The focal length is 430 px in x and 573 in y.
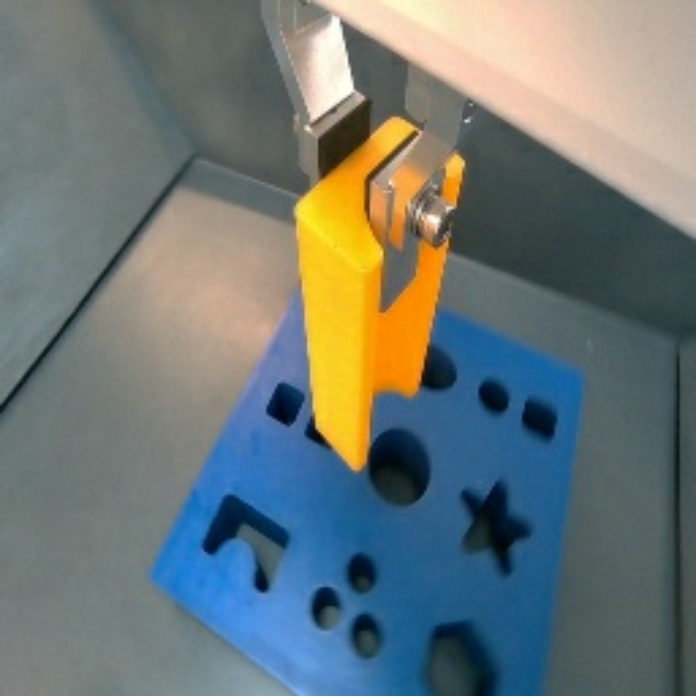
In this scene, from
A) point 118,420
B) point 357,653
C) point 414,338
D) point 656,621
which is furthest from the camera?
point 118,420

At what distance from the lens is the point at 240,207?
0.477 metres

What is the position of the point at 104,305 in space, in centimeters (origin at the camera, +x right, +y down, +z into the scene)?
(-23.4, -3.1, 41.9)

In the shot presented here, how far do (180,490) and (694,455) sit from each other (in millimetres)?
398

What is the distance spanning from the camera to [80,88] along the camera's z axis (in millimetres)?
443

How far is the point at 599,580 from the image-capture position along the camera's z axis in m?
0.299

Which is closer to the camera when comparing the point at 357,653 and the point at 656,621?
the point at 357,653

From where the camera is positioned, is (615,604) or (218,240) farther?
(218,240)

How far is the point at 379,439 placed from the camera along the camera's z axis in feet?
0.993

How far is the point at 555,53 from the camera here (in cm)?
6.3

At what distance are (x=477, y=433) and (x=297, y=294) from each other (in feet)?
0.537

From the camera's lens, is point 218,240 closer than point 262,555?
No

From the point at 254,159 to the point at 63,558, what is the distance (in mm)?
345

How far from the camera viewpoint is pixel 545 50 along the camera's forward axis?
64 millimetres

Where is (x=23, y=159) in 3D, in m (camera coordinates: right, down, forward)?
(-0.304, -0.136, 0.403)

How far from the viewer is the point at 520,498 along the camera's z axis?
276 millimetres

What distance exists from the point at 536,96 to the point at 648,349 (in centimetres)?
40.2

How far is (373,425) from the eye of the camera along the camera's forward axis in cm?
30.1

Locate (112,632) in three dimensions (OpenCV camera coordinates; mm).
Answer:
(-159, 149, 294)

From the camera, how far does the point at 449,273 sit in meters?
0.427

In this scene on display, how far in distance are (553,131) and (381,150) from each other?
77 mm

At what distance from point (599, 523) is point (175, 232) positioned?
0.446 meters

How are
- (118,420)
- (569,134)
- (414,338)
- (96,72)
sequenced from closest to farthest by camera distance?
(569,134), (414,338), (118,420), (96,72)
